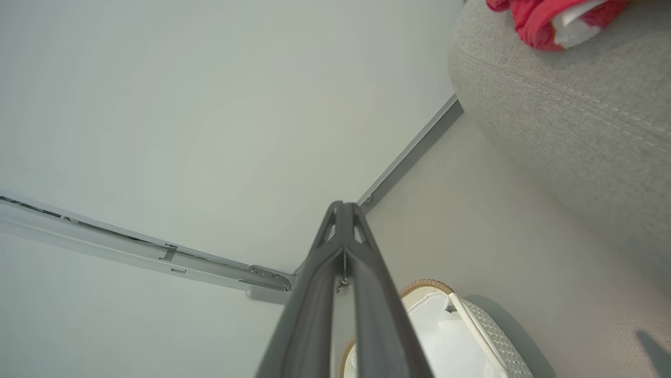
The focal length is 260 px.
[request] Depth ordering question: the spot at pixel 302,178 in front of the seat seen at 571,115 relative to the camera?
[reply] No
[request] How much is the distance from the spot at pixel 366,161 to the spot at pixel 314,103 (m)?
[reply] 0.215 m
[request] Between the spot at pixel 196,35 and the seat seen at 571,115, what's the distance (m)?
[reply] 0.577 m
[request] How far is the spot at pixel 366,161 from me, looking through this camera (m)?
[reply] 0.706 m
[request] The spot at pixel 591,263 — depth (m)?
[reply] 0.360 m
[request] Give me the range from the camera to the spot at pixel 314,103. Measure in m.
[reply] 0.590 m
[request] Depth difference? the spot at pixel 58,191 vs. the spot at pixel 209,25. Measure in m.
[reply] 0.126 m
